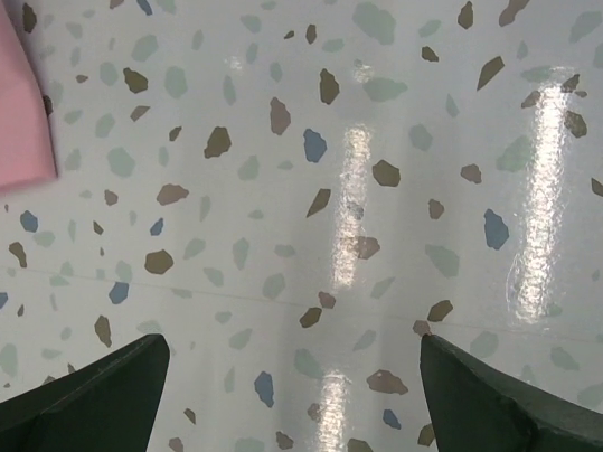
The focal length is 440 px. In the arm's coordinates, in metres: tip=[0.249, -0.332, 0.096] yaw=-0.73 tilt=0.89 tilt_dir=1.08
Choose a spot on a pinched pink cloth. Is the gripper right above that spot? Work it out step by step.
Pinched pink cloth: pixel (1, 150)
Going straight down, the gripper lands at: (343, 321)
Error right in the picture ≈ -0.213 m
Error up in the picture ≈ 0.102 m
Picture right, in the arm's axes = (cos(yaw), sin(yaw)) = (cos(-0.73), sin(-0.73)) = (0.745, -0.667)
Picture up, in the arm's axes = (-sin(yaw), cos(yaw)) = (0.667, 0.745)
Move = error right × picture right + error up × picture up = -0.213 × (0.745, -0.667) + 0.102 × (0.667, 0.745) = (-0.091, 0.218) m
New position = tip + move = (0.249, -0.332) + (-0.091, 0.218) = (0.158, -0.114) m
Distance to move = √((-0.091)² + 0.218²) = 0.236 m
Lined up (within 0.02 m)? 0.236 ≥ 0.02, so no
